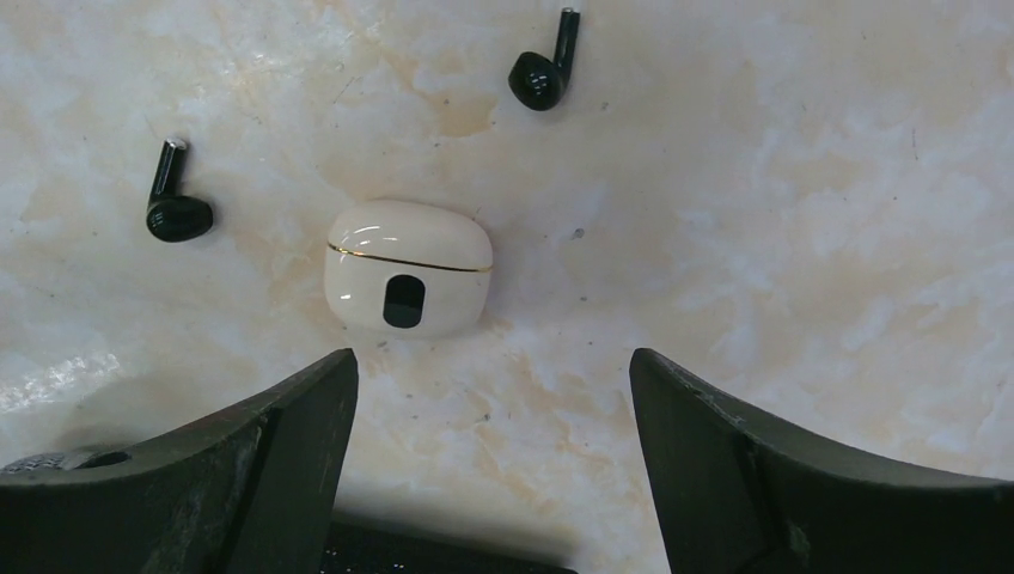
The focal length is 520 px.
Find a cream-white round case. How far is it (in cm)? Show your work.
Pixel: (410, 251)
Edge pixels: (326, 257), (488, 282)
Size in pixels = √((488 - 326)² + (282 - 257)²) = 164 px
Real size ≈ 5.2 cm
Distance from the camera = focal length · real size / size in pixels = 520 · 5.2 / 164 = 16.5 cm
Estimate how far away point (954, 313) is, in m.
0.218
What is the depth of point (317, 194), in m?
0.173
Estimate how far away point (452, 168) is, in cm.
17.4
